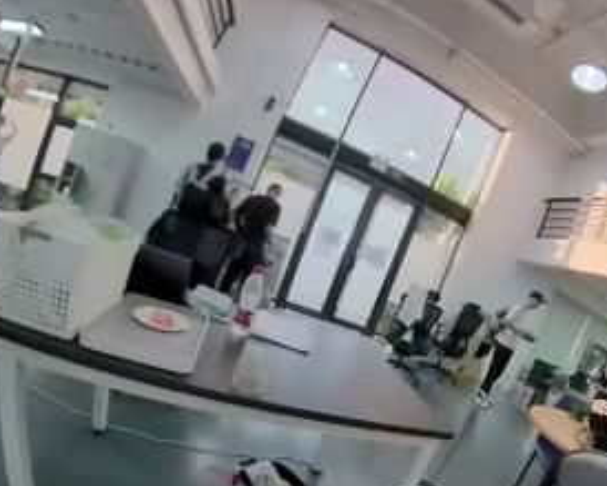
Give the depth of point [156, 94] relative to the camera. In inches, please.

about 182.4 inches

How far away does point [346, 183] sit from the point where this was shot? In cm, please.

about 519.0 centimeters

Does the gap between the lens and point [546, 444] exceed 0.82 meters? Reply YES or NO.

YES

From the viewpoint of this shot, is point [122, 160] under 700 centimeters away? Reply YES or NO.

YES

